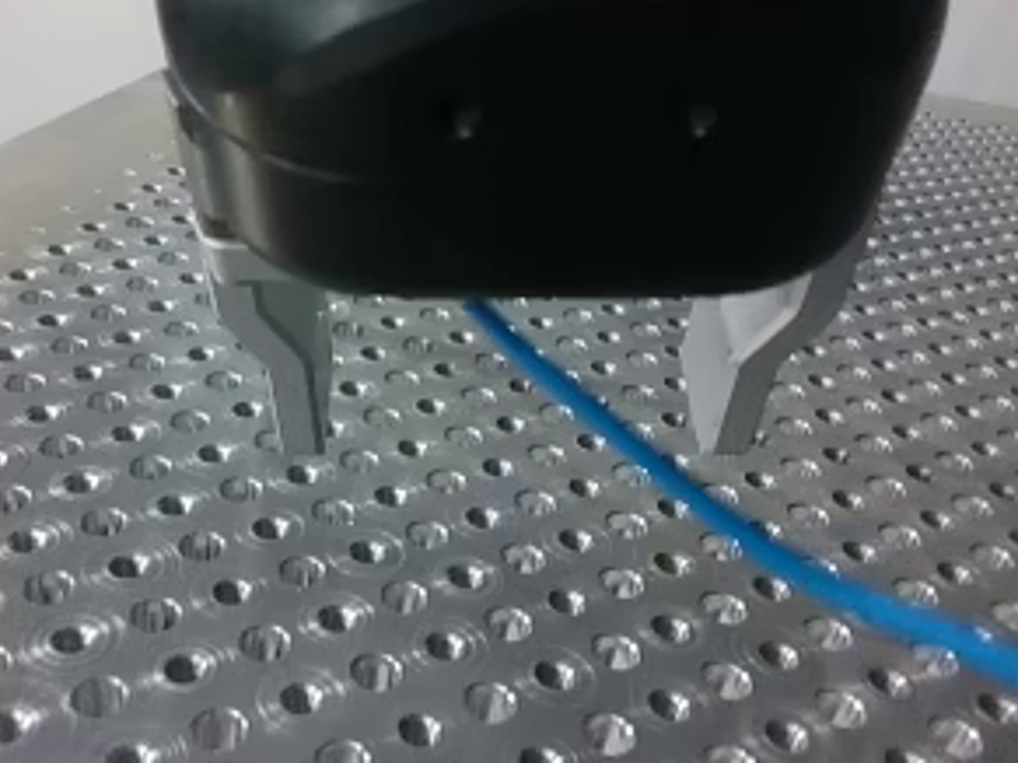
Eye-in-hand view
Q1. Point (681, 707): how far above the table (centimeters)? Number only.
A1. 0.0

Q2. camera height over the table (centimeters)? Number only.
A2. 13.4

